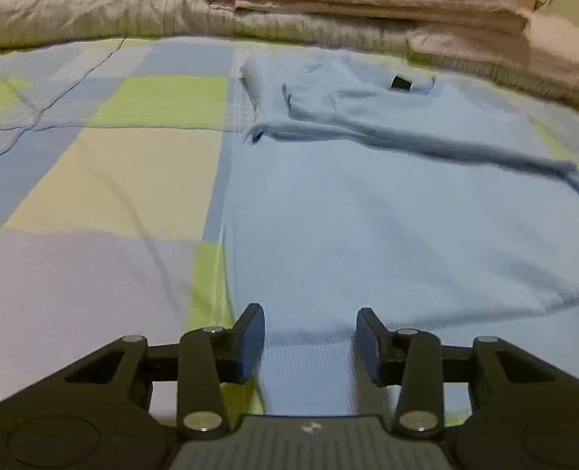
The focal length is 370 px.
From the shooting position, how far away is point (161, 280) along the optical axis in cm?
19.2

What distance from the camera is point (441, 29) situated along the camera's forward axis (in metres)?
0.685

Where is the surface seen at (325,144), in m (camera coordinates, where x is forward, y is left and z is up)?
(0.339, -0.033, 0.085)

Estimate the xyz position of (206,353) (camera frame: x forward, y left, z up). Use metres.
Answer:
(0.090, 0.022, -0.030)

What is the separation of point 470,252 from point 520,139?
0.315m

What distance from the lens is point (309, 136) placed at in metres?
0.351

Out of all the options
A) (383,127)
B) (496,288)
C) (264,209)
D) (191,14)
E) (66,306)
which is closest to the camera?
(66,306)

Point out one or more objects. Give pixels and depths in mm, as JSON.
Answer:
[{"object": "tiny black tag", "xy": [400, 82], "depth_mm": 536}]

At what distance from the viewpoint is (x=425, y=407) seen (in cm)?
6.4

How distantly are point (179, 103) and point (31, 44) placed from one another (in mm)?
497

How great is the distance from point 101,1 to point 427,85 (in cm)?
65.4

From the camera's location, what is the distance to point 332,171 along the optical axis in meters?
0.298

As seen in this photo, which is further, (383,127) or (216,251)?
(383,127)

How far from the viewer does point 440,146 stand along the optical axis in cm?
36.9

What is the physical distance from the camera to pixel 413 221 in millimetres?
256

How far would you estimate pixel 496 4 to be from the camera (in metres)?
0.622

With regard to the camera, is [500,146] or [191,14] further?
[191,14]

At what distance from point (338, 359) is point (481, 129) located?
41.4cm
